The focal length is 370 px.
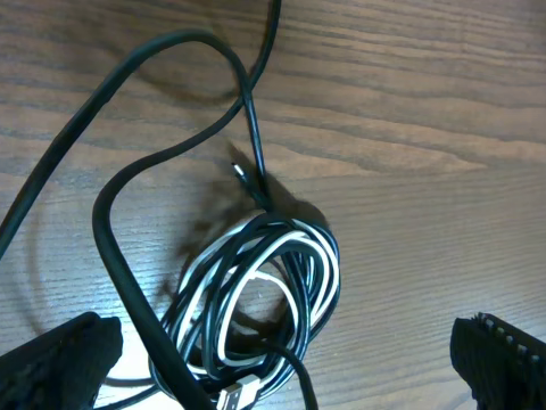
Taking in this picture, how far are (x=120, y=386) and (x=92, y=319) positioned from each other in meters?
0.15

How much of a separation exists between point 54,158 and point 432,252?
9.88 inches

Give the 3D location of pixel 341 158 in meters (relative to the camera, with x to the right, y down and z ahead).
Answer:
(0.045, -0.030, 0.237)

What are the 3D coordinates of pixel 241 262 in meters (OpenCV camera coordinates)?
(-0.016, 0.029, 0.190)

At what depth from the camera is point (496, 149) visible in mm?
281

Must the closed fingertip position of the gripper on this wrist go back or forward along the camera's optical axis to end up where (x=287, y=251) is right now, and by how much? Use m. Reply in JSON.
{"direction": "forward", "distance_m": 0.105}

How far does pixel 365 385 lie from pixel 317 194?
14.9 cm

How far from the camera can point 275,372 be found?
0.704 feet

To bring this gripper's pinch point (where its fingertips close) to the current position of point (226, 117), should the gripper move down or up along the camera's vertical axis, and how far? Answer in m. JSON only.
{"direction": "up", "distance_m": 0.083}

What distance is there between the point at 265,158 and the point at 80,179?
99 mm

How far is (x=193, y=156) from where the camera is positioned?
0.677 feet

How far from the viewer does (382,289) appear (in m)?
0.26

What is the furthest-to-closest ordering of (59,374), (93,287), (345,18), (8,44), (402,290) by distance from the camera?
(402,290) → (345,18) → (93,287) → (8,44) → (59,374)

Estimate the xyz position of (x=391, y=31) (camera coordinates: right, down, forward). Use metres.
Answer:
(0.078, -0.113, 0.237)

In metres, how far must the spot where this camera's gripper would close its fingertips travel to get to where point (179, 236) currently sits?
0.13

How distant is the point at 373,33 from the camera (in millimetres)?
233

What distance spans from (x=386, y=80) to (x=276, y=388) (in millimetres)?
206

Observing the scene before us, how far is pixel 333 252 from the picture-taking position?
21.9 cm

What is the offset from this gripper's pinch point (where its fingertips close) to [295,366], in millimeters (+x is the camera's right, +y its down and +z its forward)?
(10, 63, 126)

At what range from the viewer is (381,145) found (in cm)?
24.5

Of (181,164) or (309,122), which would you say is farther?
(309,122)

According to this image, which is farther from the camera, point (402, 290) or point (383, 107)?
point (402, 290)

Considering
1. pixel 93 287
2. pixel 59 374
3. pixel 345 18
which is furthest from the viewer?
pixel 345 18

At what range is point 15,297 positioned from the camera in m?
0.19

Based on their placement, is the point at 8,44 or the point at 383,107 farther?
the point at 383,107

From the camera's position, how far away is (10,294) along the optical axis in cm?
18.6

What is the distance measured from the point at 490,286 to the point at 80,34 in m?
0.34
